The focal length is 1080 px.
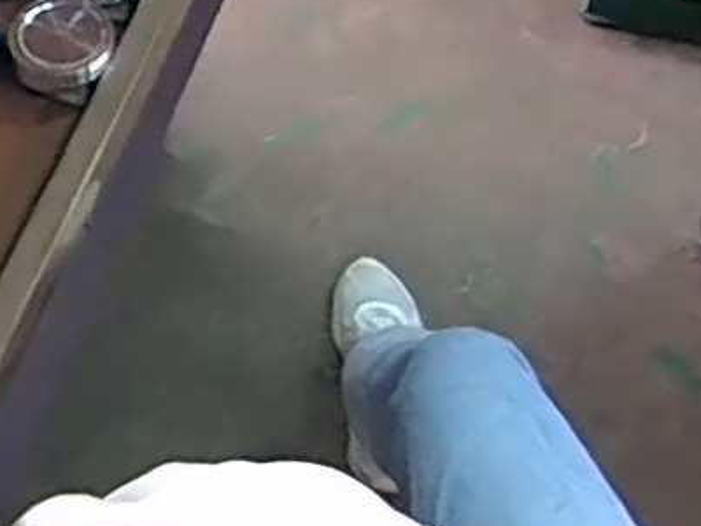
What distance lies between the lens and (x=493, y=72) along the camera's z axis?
1518 millimetres

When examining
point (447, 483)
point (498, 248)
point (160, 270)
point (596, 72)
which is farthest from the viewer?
point (596, 72)

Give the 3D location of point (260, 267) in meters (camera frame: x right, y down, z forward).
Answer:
(-0.108, 0.004, 1.287)

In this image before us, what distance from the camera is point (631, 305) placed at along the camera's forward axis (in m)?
1.378

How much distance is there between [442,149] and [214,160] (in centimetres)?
30.7

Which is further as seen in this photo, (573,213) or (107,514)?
(573,213)

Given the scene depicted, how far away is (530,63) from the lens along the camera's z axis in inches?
60.70

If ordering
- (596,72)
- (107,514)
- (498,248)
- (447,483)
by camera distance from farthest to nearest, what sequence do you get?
(596,72), (498,248), (447,483), (107,514)

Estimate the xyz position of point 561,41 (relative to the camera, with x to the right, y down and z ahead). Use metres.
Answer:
(0.302, -0.320, 1.571)

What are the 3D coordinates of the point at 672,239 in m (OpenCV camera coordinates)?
(0.401, -0.033, 1.411)

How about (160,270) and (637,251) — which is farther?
(637,251)

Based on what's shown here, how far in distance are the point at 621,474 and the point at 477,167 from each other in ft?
1.350

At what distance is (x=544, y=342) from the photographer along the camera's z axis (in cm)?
136.7

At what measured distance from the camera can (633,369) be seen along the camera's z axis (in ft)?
4.413

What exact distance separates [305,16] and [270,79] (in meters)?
0.098

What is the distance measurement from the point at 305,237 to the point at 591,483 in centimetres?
65.5

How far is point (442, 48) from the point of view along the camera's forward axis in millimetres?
1495

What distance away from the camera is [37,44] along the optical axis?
2.576 ft

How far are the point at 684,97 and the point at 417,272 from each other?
502 mm

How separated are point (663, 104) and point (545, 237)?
331 millimetres

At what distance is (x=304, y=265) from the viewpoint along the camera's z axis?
4.272ft

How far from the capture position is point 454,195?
1416 millimetres

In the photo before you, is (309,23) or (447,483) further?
(309,23)
